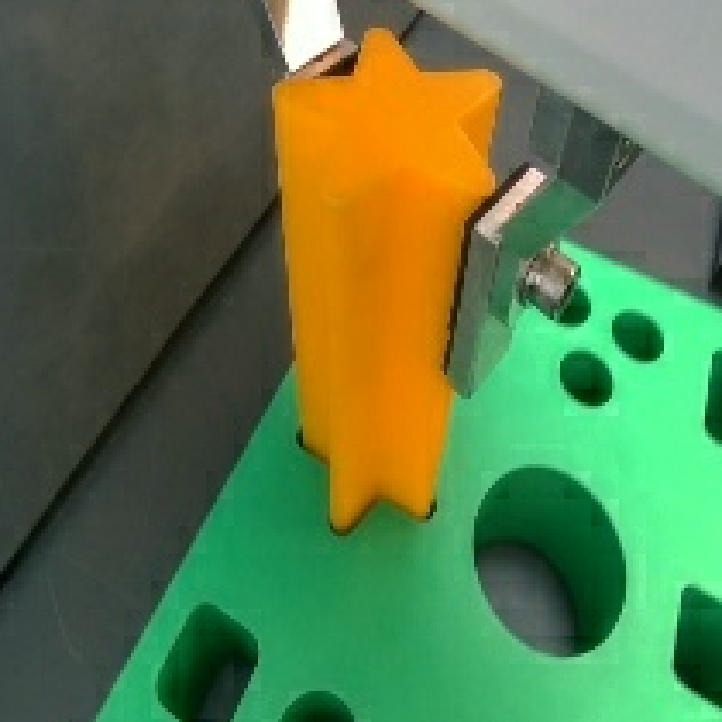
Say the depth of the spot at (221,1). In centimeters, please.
32.2 cm
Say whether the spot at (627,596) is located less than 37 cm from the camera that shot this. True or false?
true
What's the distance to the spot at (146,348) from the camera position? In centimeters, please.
27.5 cm
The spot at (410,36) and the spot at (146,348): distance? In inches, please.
11.6 in
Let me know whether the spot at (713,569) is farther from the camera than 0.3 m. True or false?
false
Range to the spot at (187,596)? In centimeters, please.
17.6 cm
